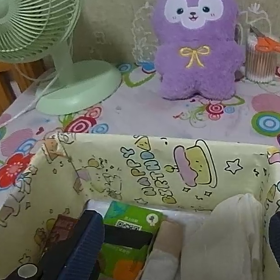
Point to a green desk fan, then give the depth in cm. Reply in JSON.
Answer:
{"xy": [21, 2], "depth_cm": 29.7}

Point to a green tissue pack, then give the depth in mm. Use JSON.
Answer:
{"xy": [129, 231], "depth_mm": 228}

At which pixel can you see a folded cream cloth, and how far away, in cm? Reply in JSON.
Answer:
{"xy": [223, 257], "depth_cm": 15.2}

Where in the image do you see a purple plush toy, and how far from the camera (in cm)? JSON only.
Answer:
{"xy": [194, 38], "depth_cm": 37.6}

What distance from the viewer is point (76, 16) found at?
34.2 cm

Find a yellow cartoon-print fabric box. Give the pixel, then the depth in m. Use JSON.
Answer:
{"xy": [169, 168], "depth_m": 0.223}

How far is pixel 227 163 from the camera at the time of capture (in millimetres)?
202

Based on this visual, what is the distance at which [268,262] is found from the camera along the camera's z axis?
133mm

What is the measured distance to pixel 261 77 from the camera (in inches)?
16.72

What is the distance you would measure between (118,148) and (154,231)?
76 mm

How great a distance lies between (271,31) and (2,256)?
51.4cm

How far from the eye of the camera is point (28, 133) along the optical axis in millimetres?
433

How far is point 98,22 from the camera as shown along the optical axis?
0.526 metres

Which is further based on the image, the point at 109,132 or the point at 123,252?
the point at 109,132

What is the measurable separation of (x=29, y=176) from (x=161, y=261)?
4.97 inches

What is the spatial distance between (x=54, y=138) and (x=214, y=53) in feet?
0.853

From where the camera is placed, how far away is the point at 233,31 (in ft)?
1.259

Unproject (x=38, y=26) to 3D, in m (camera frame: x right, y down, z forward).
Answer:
(-0.139, -0.149, 0.329)

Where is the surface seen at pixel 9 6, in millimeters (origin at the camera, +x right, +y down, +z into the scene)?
(-175, -169, 298)

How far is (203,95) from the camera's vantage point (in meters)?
0.414

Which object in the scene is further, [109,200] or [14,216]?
[109,200]

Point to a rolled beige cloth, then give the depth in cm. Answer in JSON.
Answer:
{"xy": [159, 261], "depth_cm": 20.5}

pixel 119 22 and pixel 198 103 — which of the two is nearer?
pixel 198 103
